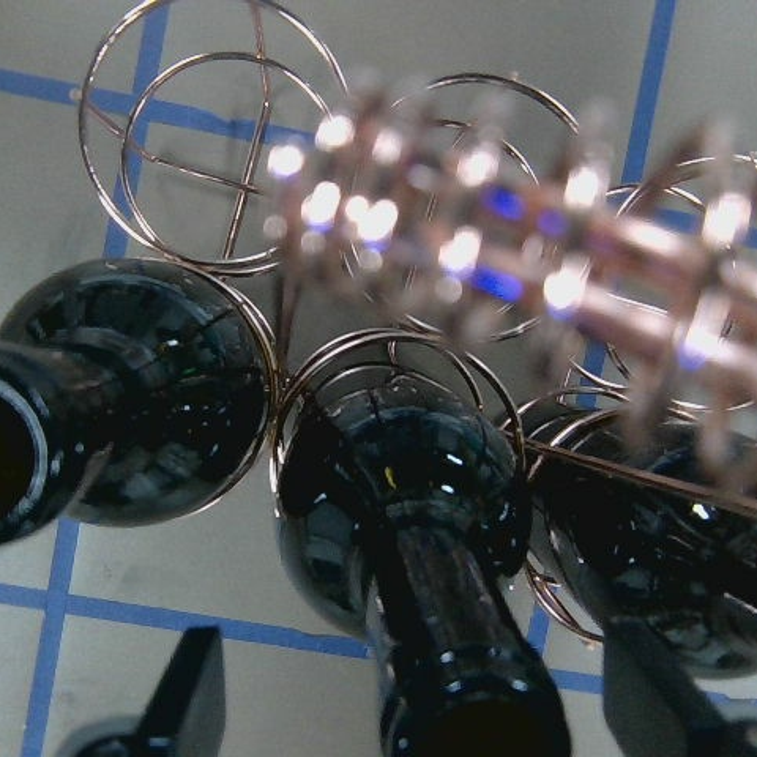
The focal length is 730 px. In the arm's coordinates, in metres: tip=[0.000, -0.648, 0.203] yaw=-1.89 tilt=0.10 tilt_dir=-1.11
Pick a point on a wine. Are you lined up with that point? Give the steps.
Wine: at (391, 505)
Going straight down, the gripper lands at: (353, 489)
Error right in the image ≈ -0.002 m
Error up in the image ≈ 0.028 m, after correcting for the viewing angle (in raw pixels, the point is below the landing spot)
Image right, in the arm's axes = (cos(yaw), sin(yaw)) = (cos(-1.89), sin(-1.89)) = (-0.314, -0.949)
Image up, in the arm's axes = (-sin(yaw), cos(yaw)) = (0.949, -0.314)
Move = error right × image right + error up × image up = -0.002 × (-0.314, -0.949) + 0.028 × (0.949, -0.314) = (0.027, -0.007) m
New position = tip + move = (0.000, -0.648) + (0.027, -0.007) = (0.027, -0.655) m
Length of the move = √(0.027² + (-0.007)²) = 0.028 m
Lined up (within 0.02 m)? 0.028 ≥ 0.02, so no
